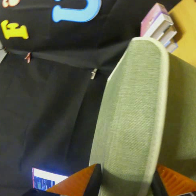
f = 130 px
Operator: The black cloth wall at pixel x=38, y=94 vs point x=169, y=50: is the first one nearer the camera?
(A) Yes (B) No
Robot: B
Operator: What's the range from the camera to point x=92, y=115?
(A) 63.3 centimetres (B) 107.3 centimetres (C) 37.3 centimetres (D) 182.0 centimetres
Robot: B
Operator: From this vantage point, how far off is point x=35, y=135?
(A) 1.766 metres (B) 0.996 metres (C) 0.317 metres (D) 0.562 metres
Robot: B
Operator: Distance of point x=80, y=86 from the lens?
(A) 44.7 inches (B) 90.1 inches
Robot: A
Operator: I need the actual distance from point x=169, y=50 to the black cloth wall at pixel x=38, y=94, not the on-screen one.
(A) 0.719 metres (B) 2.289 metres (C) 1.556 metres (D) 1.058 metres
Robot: D
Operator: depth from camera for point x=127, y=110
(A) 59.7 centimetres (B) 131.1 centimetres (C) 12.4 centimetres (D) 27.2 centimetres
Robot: C
